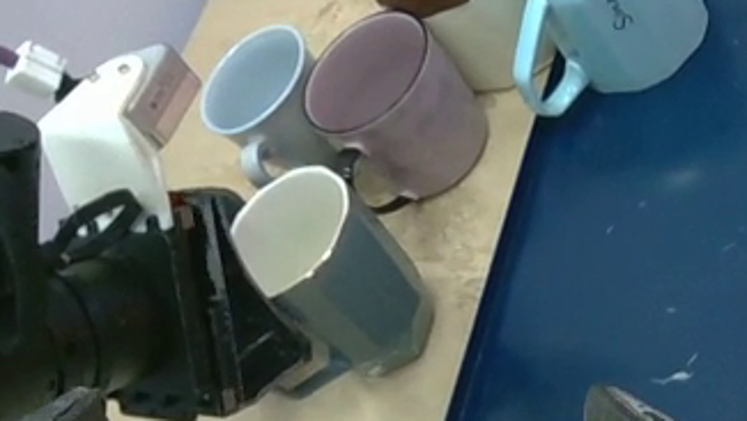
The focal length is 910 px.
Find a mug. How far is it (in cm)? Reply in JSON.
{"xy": [343, 277], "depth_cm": 45.3}
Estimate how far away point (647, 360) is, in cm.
44.9
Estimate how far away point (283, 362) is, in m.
0.429
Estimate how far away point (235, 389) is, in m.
0.389
